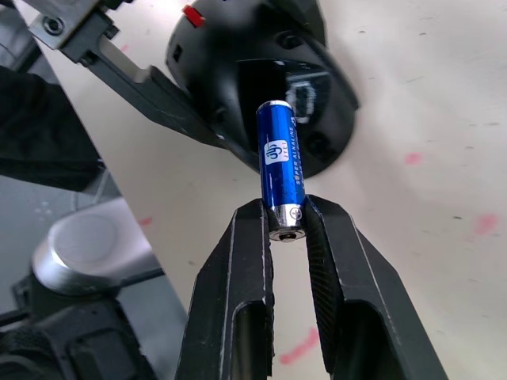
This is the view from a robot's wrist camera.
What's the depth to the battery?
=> 9.8 cm
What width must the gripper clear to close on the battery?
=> 1.4 cm
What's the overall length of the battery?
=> 4.8 cm
